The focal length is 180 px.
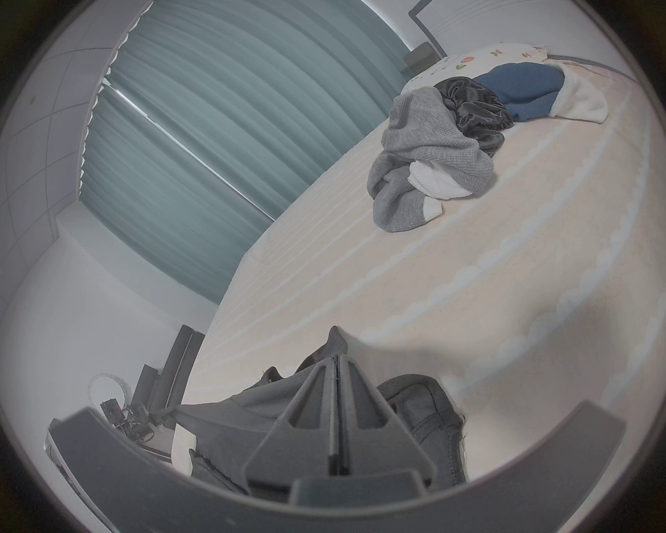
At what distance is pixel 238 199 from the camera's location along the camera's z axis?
4.621 ft

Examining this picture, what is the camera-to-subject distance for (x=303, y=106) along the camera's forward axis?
0.98 meters

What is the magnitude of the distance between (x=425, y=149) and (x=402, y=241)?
129 mm

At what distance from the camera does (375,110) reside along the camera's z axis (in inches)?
40.72

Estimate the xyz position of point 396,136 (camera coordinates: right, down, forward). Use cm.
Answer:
(10.6, -21.3, 24.5)

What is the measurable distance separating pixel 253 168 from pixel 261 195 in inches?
9.34

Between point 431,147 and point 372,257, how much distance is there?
0.565 feet

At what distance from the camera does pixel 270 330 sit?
356mm

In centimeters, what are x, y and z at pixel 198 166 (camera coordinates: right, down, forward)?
(-112.0, -84.3, 116.7)

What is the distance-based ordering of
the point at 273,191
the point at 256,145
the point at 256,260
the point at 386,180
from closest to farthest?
1. the point at 386,180
2. the point at 256,260
3. the point at 256,145
4. the point at 273,191

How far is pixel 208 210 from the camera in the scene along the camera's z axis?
1446 millimetres

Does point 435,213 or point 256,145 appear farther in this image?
point 256,145

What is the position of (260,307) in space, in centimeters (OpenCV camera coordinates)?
(-20.1, 11.4, 47.6)

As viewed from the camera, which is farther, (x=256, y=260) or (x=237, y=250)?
(x=237, y=250)

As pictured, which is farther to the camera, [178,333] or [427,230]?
[178,333]

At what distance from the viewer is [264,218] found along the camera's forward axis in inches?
60.50

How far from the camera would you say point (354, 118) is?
1.06 meters

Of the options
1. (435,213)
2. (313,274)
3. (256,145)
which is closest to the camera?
(435,213)

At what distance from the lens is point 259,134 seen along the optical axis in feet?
3.54

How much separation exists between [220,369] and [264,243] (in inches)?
30.08

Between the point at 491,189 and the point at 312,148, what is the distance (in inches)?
52.07

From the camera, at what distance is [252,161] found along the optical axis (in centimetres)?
120.8

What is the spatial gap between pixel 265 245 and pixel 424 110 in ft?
3.07
